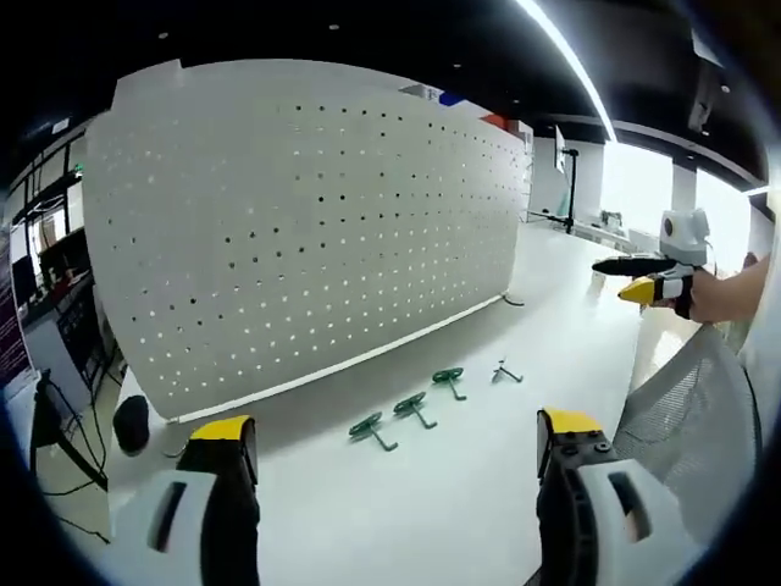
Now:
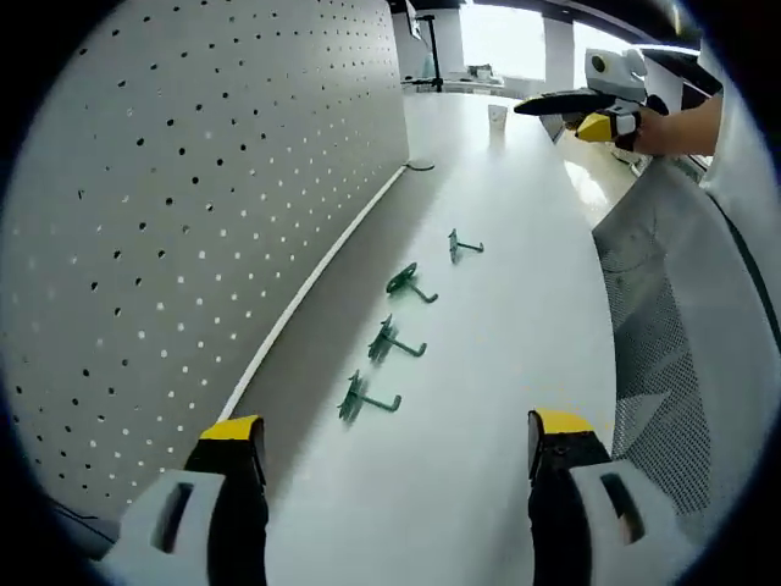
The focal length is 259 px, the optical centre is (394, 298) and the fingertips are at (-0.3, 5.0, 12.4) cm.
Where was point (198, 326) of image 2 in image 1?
[278, 332]
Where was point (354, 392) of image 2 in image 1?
[369, 424]
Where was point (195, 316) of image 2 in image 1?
[280, 326]
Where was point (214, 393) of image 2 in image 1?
[262, 378]
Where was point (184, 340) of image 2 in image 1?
[263, 334]
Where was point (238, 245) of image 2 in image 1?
[335, 300]
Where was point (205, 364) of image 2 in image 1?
[267, 357]
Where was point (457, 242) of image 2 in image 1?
[502, 367]
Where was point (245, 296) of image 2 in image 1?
[320, 335]
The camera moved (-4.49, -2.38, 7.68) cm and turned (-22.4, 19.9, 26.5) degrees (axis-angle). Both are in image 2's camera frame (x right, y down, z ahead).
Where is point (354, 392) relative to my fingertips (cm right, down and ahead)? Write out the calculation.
Same point in image 1: (369, 424)
Lens distortion: too large to triangulate
Estimated depth ≈ 20.4 cm
Right of the camera ≈ -3.4 cm
Down from the camera ≈ 7.9 cm
From the fingertips = (right, down, depth) − fingertips = (-3.4, 7.9, 20.4) − (-0.3, 5.0, 12.4) = (-3.1, 2.9, 8.0) cm
Between the fingers? no
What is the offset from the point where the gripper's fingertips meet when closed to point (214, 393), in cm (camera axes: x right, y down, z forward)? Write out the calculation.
Same point in image 1: (262, 378)
Lens distortion: too large to triangulate
Estimated depth ≈ 18.4 cm
Right of the camera ≈ -16.7 cm
Down from the camera ≈ 8.8 cm
From the fingertips = (right, down, depth) − fingertips = (-16.7, 8.8, 18.4) − (-0.3, 5.0, 12.4) = (-16.4, 3.8, 6.0) cm
Between the fingers? no
